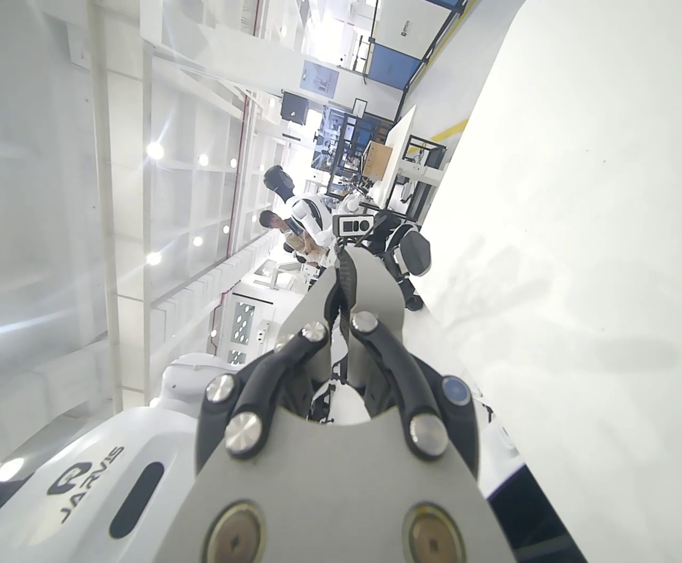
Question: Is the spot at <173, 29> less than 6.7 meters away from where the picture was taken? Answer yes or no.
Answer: yes

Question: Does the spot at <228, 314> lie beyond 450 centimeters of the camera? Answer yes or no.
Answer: yes

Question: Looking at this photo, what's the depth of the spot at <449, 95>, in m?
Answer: 2.528 meters

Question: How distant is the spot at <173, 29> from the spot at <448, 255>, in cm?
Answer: 460.8 centimeters

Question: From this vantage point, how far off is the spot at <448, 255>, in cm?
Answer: 46.6 centimeters

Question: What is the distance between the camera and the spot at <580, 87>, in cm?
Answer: 27.7 centimeters

